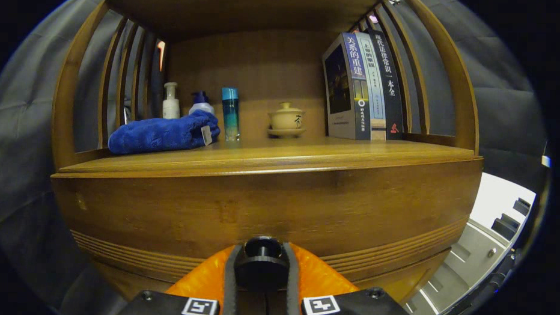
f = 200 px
Where in the image do you see a white pump bottle, and how far from the camera (in cm)?
column 170, row 101, 46.7 centimetres
Give the depth of point column 277, row 86 relative to the camera. Use cm.
Around 53.1 centimetres.
Point to a folded blue towel.
column 164, row 133
At which pixel can you see a lidded ceramic cup, and how far away, in cm?
column 286, row 120, 43.9 centimetres
So how far away from us is point column 300, row 70 in this picture? Use cm.
Maybe 52.7 centimetres.
